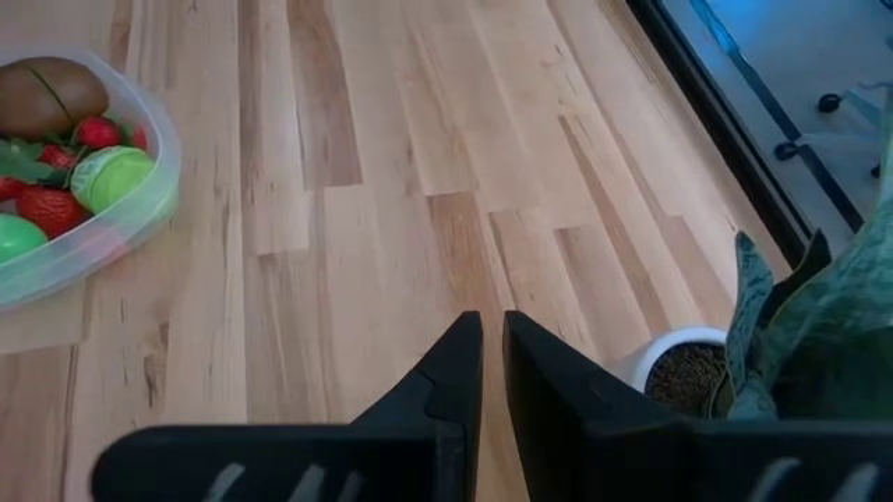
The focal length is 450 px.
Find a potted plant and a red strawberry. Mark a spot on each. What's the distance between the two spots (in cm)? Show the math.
Potted plant: pixel (804, 356), depth: about 16.1 cm
Red strawberry: pixel (48, 207), depth: about 26.6 cm
Difference across the image: about 37.5 cm
Depth difference = 26.6 - 16.1 = 10.5 cm
Total distance = sqrt(difference across the image^2 + depth difference^2) = sqrt(37.5^2 + 10.5^2) = 38.9 cm
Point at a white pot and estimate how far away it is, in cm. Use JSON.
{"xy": [636, 363], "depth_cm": 22.8}
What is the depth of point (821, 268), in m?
0.15
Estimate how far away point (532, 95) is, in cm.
41.4
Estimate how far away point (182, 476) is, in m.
0.04
